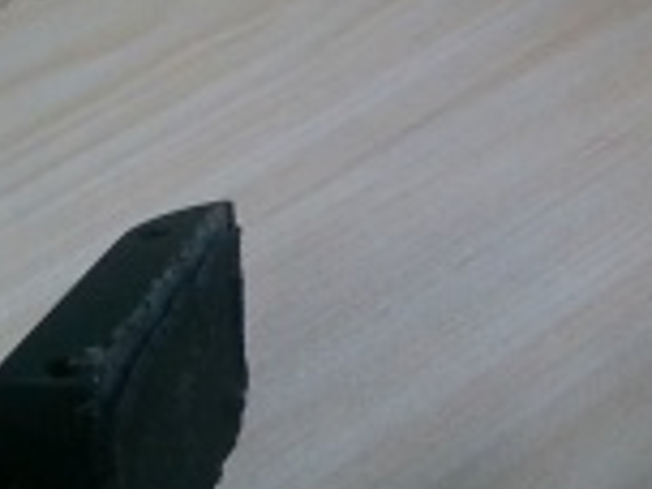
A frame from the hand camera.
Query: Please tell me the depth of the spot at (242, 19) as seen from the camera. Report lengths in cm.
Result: 19.0 cm
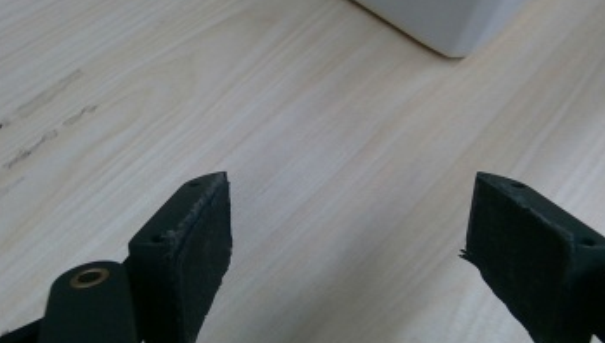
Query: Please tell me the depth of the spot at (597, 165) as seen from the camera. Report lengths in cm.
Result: 18.1 cm
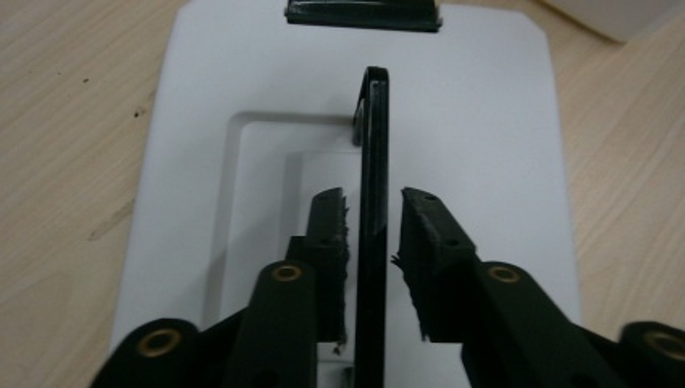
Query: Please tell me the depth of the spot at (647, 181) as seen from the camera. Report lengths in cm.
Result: 17.6 cm
